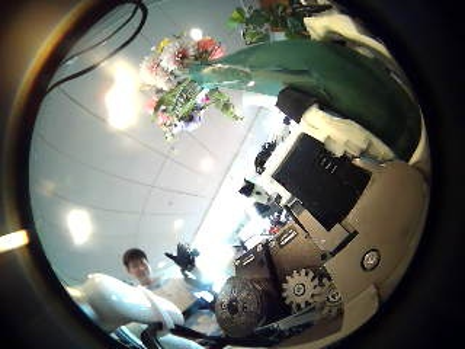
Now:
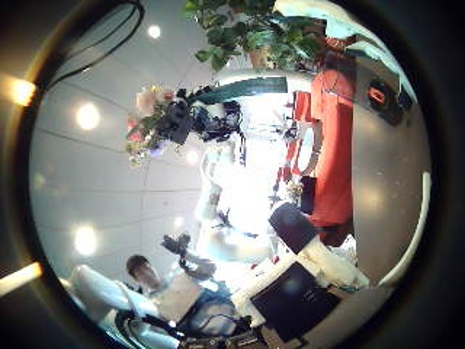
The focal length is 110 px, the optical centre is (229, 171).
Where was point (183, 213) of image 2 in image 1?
[185, 215]
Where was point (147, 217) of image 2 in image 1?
[150, 212]
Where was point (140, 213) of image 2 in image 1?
[144, 206]
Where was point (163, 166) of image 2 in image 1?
[177, 167]
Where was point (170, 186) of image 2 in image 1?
[179, 188]
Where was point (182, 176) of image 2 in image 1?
[193, 180]
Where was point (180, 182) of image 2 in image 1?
[190, 186]
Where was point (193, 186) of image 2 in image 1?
[202, 193]
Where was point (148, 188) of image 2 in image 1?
[159, 184]
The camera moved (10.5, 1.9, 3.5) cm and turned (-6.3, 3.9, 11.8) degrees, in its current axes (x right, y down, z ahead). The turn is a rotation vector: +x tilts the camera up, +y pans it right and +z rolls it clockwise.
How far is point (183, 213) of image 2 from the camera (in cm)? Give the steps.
Match in image 1: (185, 215)
Lens distortion: small
Corrected for the turn = (185, 215) rotated by (6.3, -3.9, -11.8) degrees = (187, 211)
Shift in x = 187 − 183 = 4 px, too small to triangulate
Depth ≈ 270.7 cm
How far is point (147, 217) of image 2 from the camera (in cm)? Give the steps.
Match in image 1: (150, 212)
Lens distortion: too large to triangulate
Depth ≈ 170.2 cm
